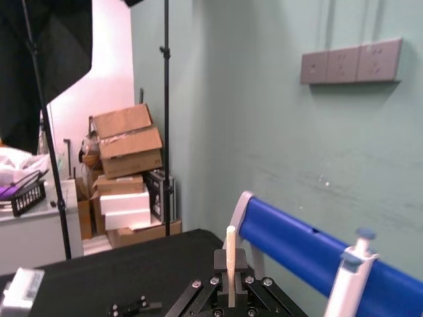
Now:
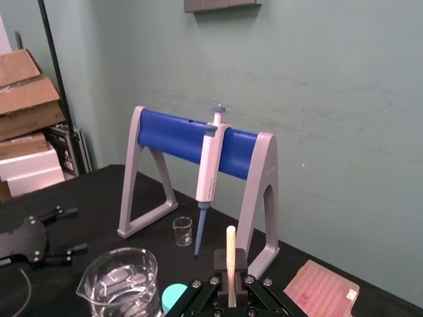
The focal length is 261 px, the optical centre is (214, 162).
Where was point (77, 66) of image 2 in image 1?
[182, 121]
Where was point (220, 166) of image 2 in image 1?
[356, 311]
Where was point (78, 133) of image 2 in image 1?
[171, 181]
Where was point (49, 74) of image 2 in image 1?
[159, 125]
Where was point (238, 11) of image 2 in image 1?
[367, 86]
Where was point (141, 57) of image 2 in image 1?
[244, 121]
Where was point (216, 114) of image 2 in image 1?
[361, 241]
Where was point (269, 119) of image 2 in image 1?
[397, 214]
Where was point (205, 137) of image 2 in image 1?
[343, 270]
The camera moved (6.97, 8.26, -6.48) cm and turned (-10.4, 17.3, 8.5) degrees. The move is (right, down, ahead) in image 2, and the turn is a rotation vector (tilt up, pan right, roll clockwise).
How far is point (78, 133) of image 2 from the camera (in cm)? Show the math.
In image 1: (171, 181)
Lens distortion: small
Without the rotation = (171, 181) rotated by (10.4, -17.3, -8.5) degrees = (83, 146)
Shift in y = 146 - 133 = 13 px
Pixels from centre = 146 - 162 = -16 px
Depth = (focal length * move down - pixels from centre * move ahead) / shift = (261 * 8.26 - (-16) * (-6.48)) / 13 = (2155.86 - 103.68) / 13 = 2052.18 / 13 = 157.9 cm
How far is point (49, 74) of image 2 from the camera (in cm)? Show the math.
In image 1: (159, 125)
Lens distortion: small
Without the rotation = (159, 125) rotated by (10.4, -17.3, -8.5) degrees = (53, 83)
Shift in y = 83 - 74 = 9 px, too small to triangulate
Depth ~ 179.0 cm
